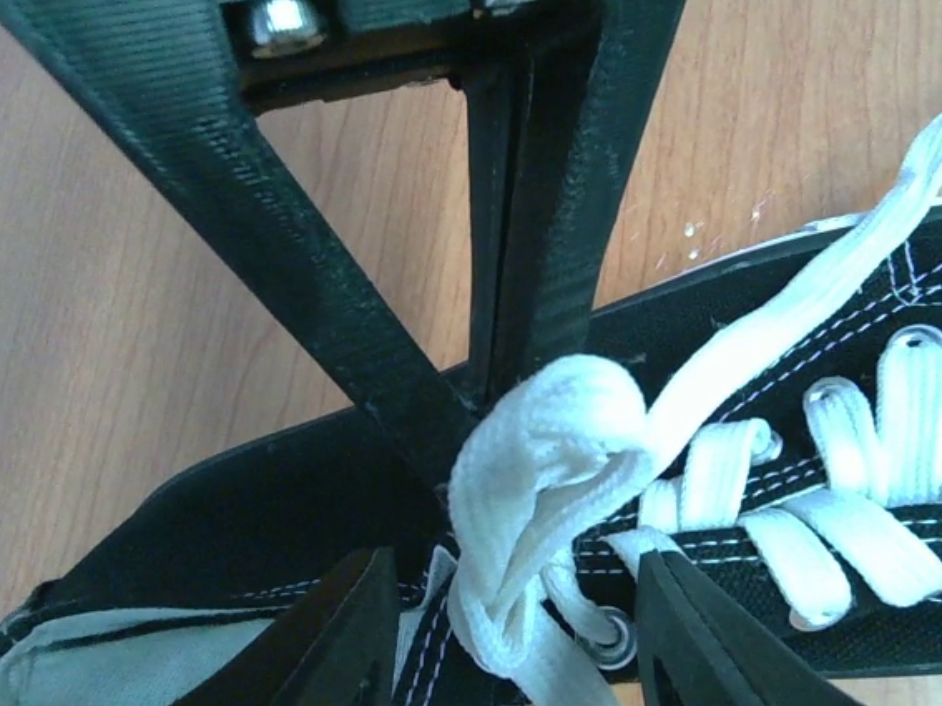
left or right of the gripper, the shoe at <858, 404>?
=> Pretty sure it's right.
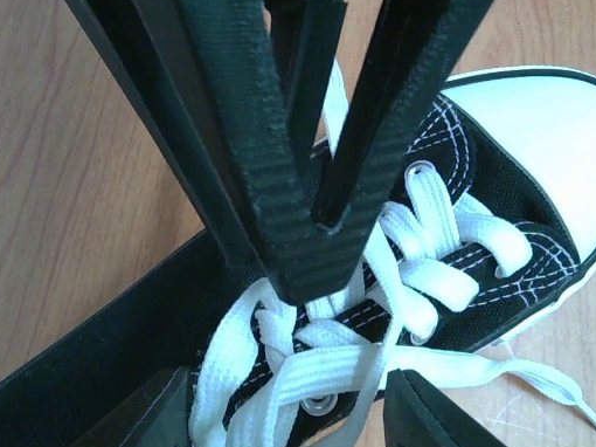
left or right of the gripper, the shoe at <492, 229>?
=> Pretty sure it's right.
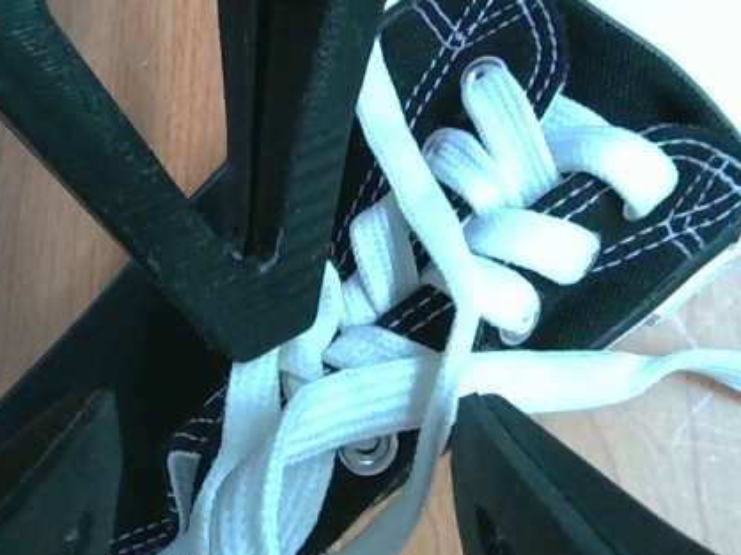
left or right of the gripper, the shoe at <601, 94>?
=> Pretty sure it's right.
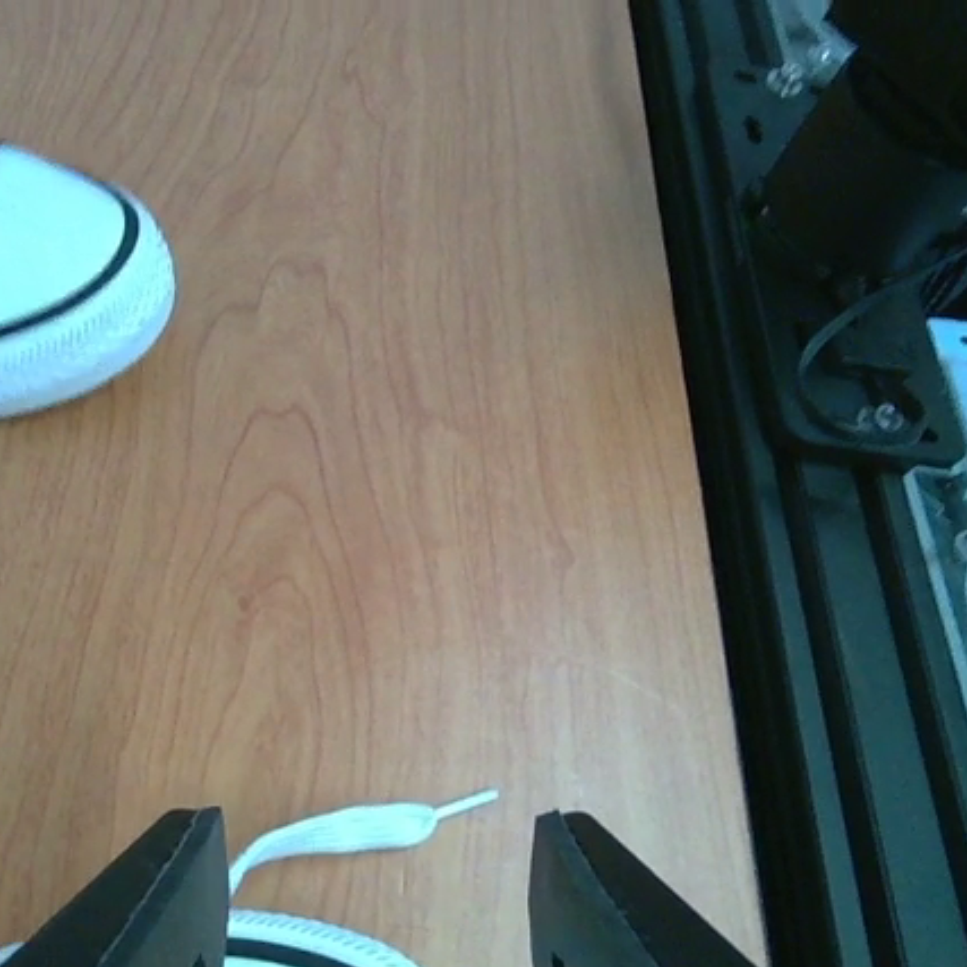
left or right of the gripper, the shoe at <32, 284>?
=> Pretty sure it's left.
